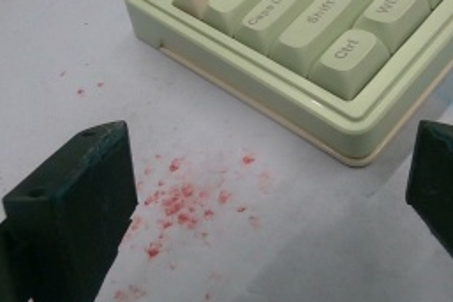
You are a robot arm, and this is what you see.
Q: Which side edge, right or left, would the Ctrl key at <356, 55> leave the frame through if it took the shortest horizontal path out?
A: Right.
Q: If x were measured rightward from the left edge, which of the Ctrl key at <356, 55> and the image centre would have the higher x, the object or the centre?
A: The object.
Q: Which side border of the image, left or right, has less space between it and the keyboard at <328, 37>?
A: Right.
